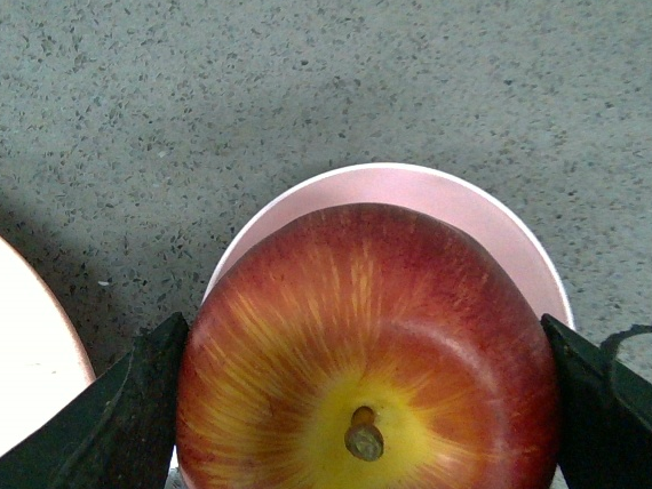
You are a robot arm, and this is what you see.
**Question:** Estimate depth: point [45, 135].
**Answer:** 18 cm

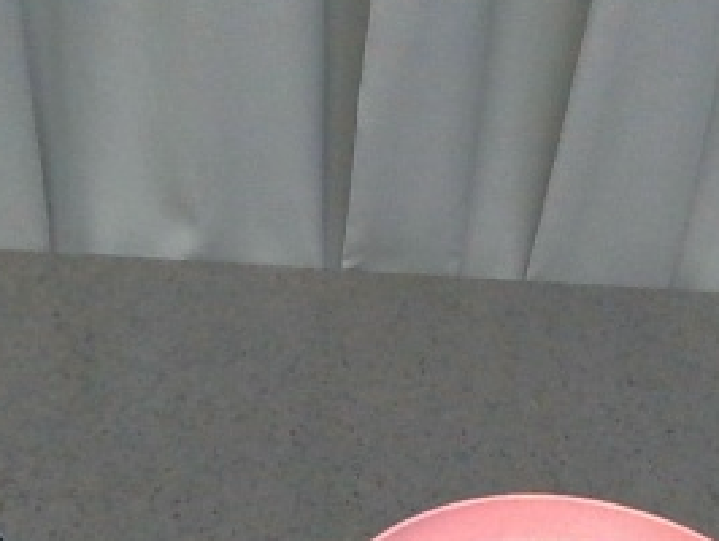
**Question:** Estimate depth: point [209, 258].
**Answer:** 75 cm

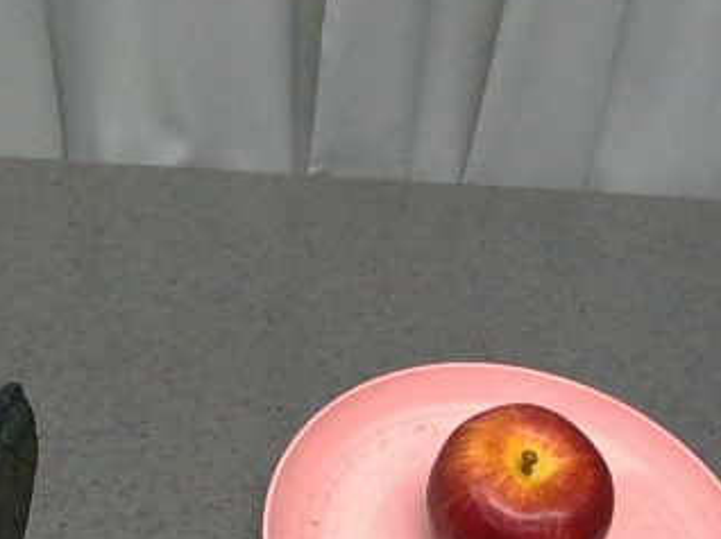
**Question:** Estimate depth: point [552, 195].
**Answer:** 75 cm

